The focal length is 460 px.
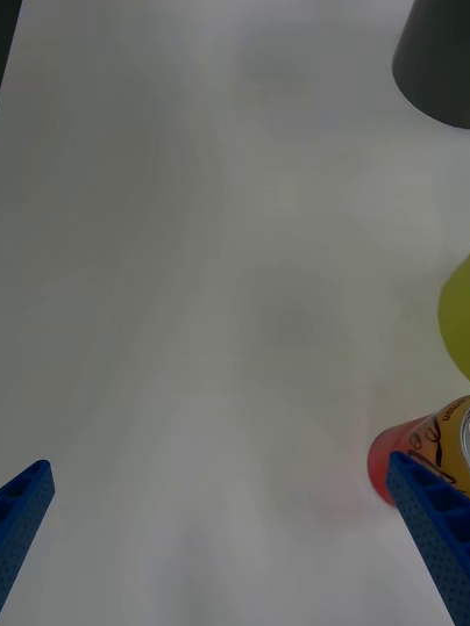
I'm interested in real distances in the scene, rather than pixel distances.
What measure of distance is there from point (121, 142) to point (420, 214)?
0.307 m

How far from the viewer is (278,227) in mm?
434

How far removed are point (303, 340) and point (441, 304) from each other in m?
0.137

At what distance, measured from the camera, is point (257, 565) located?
30.3cm

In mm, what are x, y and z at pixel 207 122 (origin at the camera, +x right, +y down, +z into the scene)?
(-28, -196, 480)

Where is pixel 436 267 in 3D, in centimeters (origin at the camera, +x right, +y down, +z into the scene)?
(19.2, -4.3, 44.1)

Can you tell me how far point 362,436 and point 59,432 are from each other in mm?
229

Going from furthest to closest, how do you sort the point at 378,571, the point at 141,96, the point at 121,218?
the point at 141,96
the point at 121,218
the point at 378,571

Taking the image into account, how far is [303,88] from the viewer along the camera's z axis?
1.721 ft

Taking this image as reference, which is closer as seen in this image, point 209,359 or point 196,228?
point 209,359

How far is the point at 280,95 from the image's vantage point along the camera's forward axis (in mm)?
514

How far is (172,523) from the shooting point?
305 millimetres

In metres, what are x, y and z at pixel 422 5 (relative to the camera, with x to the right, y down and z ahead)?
(0.193, -0.318, 0.489)

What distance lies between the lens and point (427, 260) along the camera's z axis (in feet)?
1.456

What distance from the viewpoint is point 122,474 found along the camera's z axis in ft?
1.030

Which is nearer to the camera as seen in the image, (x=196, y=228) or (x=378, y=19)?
(x=196, y=228)

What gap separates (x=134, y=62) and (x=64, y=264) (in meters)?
0.268

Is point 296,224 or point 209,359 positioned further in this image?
point 296,224

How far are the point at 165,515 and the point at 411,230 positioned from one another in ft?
1.139

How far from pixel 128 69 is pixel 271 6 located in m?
0.213

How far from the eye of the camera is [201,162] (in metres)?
0.454

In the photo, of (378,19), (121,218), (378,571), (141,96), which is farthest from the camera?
(378,19)

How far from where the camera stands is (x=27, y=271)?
1.244 ft
